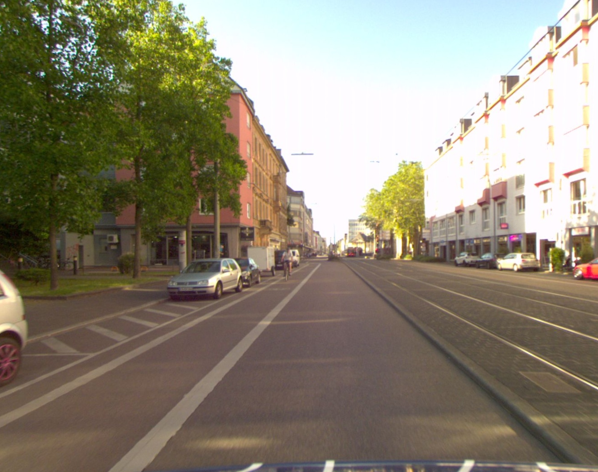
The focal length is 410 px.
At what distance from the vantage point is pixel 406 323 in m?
8.03

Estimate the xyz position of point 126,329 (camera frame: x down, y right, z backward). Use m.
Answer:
(2.15, -3.87, -9.65)

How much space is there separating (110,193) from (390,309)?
16.4 meters

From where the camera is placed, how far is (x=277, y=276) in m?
28.0

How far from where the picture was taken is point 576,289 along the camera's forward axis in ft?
42.9

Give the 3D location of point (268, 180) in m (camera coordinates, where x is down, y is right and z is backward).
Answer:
(-7.05, -3.66, -53.98)

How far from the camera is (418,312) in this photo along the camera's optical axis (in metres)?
8.85

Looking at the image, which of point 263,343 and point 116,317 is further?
point 116,317

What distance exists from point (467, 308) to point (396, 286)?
555cm

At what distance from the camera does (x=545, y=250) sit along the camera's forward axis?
114ft

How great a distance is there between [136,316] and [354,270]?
17.7 meters

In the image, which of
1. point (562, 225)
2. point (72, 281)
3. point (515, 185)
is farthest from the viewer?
point (515, 185)

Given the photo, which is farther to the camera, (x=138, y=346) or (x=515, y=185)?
(x=515, y=185)

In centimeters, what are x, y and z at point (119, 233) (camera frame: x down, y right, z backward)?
(-19, -1615, -3904)

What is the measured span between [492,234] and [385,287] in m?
31.8

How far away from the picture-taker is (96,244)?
127ft

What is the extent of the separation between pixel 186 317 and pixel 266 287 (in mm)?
8824

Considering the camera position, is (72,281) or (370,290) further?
(72,281)

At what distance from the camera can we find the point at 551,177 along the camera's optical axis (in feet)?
97.5

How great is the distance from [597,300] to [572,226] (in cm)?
2038

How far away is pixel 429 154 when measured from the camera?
6970 centimetres

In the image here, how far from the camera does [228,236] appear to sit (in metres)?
44.0

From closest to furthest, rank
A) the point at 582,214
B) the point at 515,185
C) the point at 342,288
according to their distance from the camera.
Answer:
1. the point at 342,288
2. the point at 582,214
3. the point at 515,185
